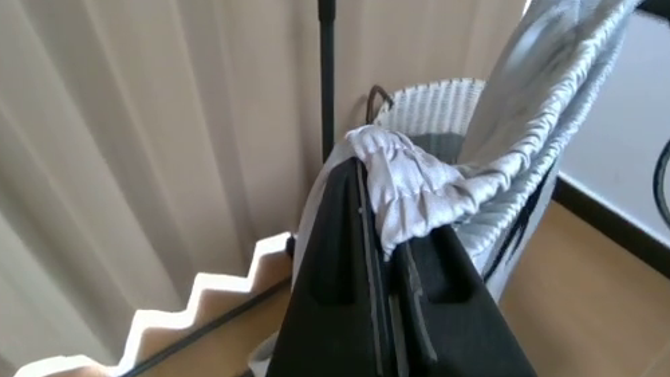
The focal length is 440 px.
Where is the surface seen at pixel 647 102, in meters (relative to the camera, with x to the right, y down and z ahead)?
(0.805, -0.221, 1.093)

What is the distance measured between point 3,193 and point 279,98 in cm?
51.0

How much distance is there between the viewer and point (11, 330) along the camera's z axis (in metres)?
0.895

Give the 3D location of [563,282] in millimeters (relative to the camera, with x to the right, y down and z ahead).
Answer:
(630, 258, 1178)

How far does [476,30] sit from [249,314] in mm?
949

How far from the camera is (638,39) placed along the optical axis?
105.7cm

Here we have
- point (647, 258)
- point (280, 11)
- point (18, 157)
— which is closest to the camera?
point (18, 157)

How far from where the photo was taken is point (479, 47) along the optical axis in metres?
1.184

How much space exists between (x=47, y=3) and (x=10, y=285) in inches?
21.10

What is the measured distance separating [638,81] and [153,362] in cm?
138.9

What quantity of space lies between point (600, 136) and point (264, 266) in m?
1.041

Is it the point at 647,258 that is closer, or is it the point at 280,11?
the point at 280,11

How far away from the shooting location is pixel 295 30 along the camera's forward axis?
847 millimetres

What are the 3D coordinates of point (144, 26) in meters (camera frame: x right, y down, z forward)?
(-0.299, -0.254, 0.682)

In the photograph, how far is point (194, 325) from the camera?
1.092 metres

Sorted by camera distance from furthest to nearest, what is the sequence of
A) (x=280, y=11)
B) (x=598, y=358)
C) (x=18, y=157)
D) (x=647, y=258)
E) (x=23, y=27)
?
1. (x=647, y=258)
2. (x=598, y=358)
3. (x=280, y=11)
4. (x=18, y=157)
5. (x=23, y=27)

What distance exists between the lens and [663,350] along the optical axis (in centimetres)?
104.4

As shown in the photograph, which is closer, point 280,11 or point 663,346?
point 280,11

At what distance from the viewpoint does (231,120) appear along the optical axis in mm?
895

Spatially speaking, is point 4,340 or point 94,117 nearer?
point 94,117

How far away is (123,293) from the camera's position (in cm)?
98.0

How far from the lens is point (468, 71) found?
3.969ft

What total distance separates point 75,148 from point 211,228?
14.05 inches
